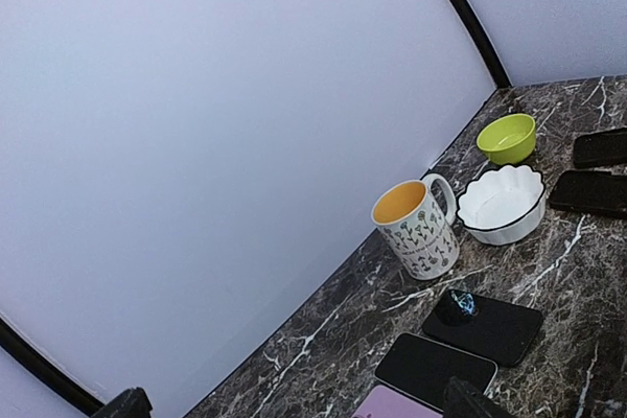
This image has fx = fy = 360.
Operator: State whether the fingertips appear to the right or left of the thin black phone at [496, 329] in the image.
Robot: left
Operator: Is the mug out of reach for the gripper fingertips if they can only go 0.2 m in a straight line? (yes/no)
Robot: yes
Operator: To drag the thin black phone across to the mug, does it go up or down in the image?
Robot: up
Operator: moving the gripper 0.093 m forward: do the fingertips end up past the thin black phone? (yes/no)
Robot: no
